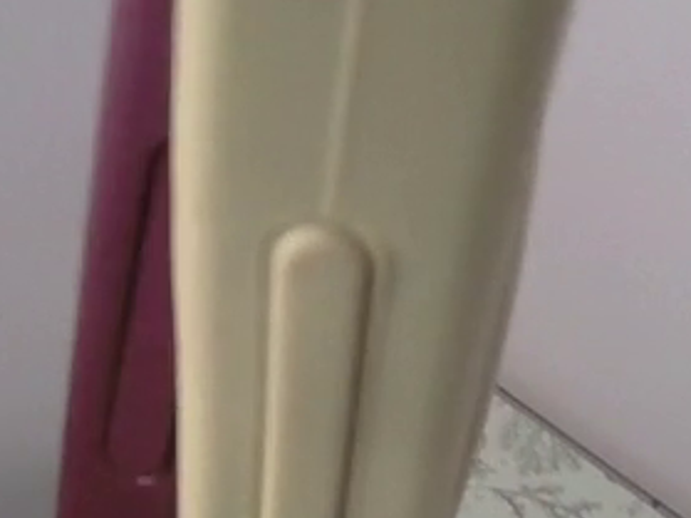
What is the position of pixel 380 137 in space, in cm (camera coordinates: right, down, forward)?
(0.1, -0.5, 4.2)

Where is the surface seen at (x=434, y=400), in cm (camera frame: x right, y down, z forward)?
(0.4, 0.7, 4.9)

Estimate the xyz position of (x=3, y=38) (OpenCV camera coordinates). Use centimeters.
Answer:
(-20.0, -12.8, 62.6)

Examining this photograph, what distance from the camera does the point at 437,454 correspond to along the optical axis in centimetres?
5.1

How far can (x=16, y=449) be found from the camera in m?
0.722

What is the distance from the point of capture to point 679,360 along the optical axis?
534mm

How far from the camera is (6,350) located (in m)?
0.694

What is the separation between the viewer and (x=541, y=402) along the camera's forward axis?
26.98 inches

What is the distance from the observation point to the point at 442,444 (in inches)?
1.98

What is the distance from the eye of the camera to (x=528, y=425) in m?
0.677

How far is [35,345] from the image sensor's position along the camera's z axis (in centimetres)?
70.3

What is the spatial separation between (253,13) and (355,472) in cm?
2.2

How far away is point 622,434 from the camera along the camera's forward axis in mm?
611

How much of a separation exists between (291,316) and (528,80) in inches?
0.55
